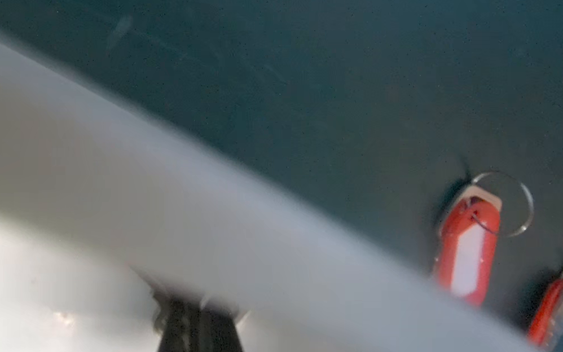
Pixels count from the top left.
Depth comparison of the surface at x=157, y=29 and the surface at x=355, y=193: the farther is the surface at x=355, y=193.
The surface at x=406, y=143 lies at roughly 0.12 m from the camera.
The camera is separated from the surface at x=144, y=8 by 0.07 m.
For the surface at x=123, y=30 versus the surface at x=298, y=152, closer to the camera is the surface at x=123, y=30.
A straight line from the surface at x=406, y=143 to the surface at x=355, y=193 would be 0.02 m long.
